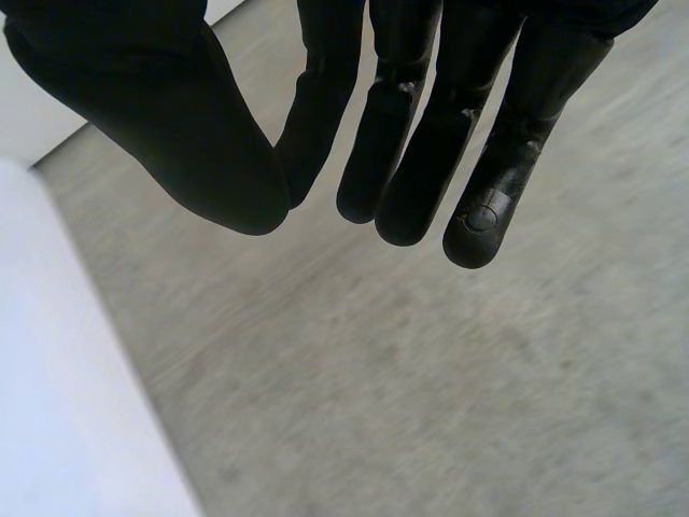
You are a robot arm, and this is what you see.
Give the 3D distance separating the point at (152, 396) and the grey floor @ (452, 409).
0.511 meters

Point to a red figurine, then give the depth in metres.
I don't see any red figurine in this image.

